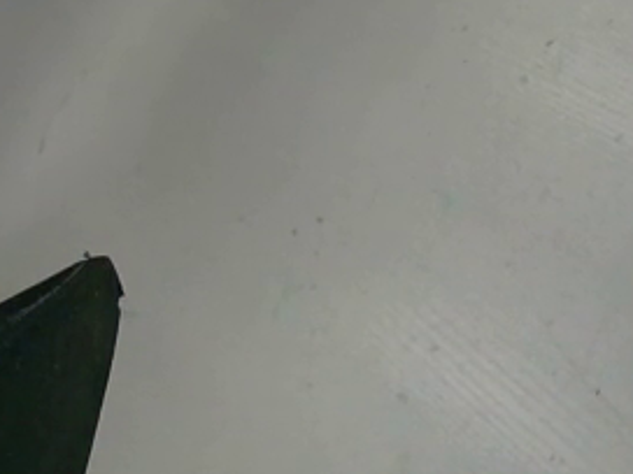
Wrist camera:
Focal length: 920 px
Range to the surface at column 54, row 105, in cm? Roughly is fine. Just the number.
58
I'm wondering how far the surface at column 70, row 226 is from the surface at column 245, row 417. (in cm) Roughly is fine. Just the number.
18
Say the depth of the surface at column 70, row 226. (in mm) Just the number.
548
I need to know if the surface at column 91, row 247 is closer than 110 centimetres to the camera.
Yes.
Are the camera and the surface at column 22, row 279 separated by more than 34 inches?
No.
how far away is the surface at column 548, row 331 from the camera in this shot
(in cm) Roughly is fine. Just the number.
35
